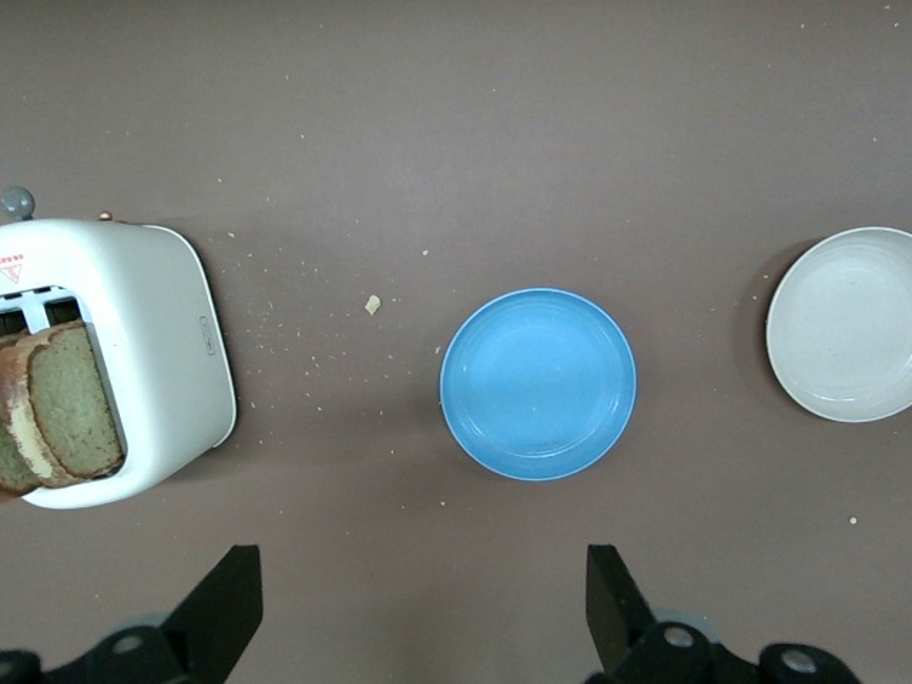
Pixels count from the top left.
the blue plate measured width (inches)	7.9
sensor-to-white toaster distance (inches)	17.5
